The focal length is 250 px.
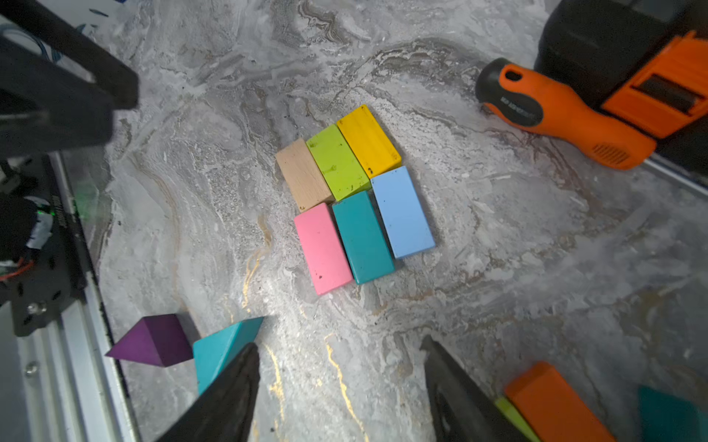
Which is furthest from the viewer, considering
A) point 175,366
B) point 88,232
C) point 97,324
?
point 88,232

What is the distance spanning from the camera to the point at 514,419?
10.9 cm

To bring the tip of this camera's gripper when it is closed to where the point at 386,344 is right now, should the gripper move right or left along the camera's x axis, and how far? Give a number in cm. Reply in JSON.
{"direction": "right", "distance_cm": 2.3}

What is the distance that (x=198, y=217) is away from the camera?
0.656ft

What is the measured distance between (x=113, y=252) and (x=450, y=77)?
0.979 ft

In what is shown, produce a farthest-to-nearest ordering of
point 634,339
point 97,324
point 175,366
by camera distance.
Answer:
1. point 97,324
2. point 175,366
3. point 634,339

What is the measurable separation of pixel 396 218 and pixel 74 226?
0.304 metres

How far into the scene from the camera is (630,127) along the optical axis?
0.115 meters

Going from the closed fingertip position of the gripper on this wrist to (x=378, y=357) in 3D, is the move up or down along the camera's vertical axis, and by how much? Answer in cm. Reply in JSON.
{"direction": "down", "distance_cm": 2.0}

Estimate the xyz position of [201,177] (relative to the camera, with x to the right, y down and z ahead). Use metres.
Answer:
(-0.119, -0.030, 0.209)

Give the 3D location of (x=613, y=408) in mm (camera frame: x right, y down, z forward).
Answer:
(115, 77, 105)

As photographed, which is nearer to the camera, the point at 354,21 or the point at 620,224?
the point at 620,224

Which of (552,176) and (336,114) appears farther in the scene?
(336,114)

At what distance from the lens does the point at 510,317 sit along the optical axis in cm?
12.1

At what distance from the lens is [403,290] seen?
13.7 cm

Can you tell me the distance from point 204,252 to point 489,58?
9.02 inches

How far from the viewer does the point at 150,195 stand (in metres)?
0.219

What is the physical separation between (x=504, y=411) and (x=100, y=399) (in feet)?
0.894

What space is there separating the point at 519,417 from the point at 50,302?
1.172 feet

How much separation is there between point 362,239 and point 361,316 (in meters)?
0.040

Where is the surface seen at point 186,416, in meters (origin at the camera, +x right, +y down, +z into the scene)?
(-0.039, 0.047, 0.062)

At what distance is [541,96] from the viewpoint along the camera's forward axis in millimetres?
127

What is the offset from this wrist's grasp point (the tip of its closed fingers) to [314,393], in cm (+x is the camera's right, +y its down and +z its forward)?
(-1.6, 4.1, 4.2)

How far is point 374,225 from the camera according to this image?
14.4cm

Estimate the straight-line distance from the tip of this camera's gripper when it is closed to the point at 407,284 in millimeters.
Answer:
57

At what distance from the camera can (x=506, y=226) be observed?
12.9 centimetres

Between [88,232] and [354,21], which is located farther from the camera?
[88,232]
